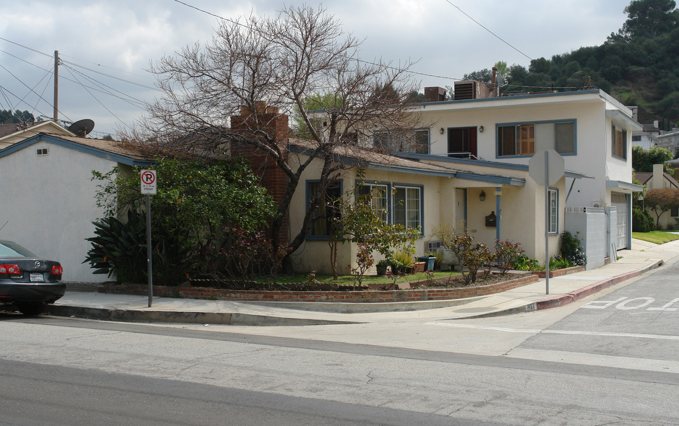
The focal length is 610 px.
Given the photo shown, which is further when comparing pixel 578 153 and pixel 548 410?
pixel 578 153

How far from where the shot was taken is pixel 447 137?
26578 mm

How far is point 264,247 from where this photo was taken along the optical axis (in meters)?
13.0

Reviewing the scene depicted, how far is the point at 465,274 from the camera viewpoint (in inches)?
629

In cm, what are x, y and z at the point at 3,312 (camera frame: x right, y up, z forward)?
(-681, -200, 1232)

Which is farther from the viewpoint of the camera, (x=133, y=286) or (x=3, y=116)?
(x=3, y=116)

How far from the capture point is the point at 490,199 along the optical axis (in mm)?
19719

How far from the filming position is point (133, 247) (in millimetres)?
13281

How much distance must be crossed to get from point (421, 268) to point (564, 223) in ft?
21.6

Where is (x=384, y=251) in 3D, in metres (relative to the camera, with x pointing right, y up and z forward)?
(1.03, -0.88, 13.98)

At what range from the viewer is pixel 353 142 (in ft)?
47.7

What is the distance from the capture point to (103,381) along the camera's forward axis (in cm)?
677

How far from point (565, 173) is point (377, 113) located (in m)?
8.12

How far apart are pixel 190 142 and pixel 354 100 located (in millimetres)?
3987

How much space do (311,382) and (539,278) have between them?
39.7 ft

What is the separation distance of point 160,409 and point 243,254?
717 centimetres

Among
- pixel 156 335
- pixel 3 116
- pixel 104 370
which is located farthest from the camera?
pixel 3 116

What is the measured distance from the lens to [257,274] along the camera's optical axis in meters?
15.6

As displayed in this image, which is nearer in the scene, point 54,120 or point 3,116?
point 54,120

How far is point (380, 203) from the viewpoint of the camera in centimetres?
1645

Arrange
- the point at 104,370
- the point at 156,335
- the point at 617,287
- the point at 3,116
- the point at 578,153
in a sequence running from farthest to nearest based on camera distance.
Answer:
the point at 3,116 → the point at 578,153 → the point at 617,287 → the point at 156,335 → the point at 104,370

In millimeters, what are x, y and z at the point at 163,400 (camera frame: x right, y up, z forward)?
(-1756, -1871, 6086)

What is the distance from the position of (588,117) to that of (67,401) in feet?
74.8
